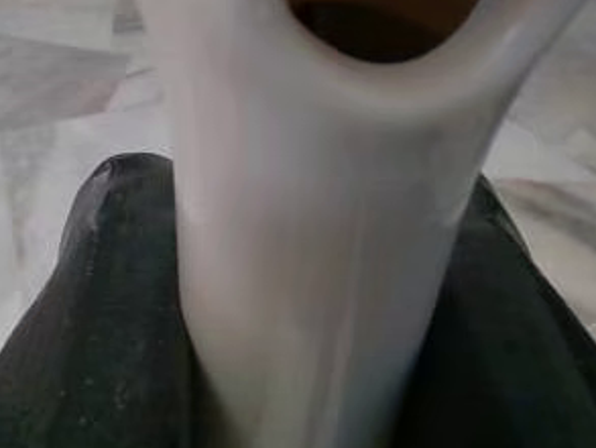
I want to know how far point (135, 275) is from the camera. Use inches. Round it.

Roughly 3 in.

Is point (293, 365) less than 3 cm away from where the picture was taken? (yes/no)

No

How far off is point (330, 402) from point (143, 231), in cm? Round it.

Estimated: 2 cm.

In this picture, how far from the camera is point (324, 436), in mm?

It's roughly 72 mm from the lens.

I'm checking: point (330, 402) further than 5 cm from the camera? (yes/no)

Yes

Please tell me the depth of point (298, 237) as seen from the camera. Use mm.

Approximately 57 mm.

